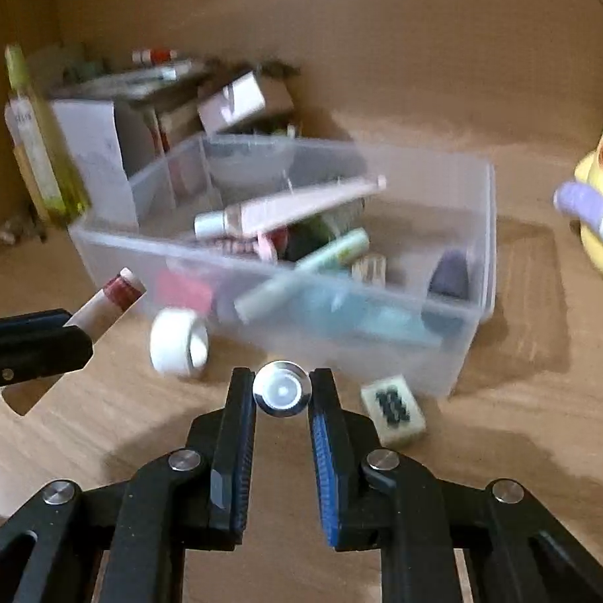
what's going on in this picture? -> a black gripper holds a small object with a round silver end in front of a clear plastic bin of odds and ends on a wooden surface, with a white roll, a small tile-like block and some clutter around it.
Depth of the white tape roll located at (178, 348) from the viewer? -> 22.3 centimetres
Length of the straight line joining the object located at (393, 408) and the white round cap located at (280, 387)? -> 10.3 centimetres
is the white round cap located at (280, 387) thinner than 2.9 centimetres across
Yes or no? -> yes
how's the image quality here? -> it's a bit soft and grainy, with warm indoor lighting and some shadows.
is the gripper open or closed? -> mostly closed, pinching a small round object
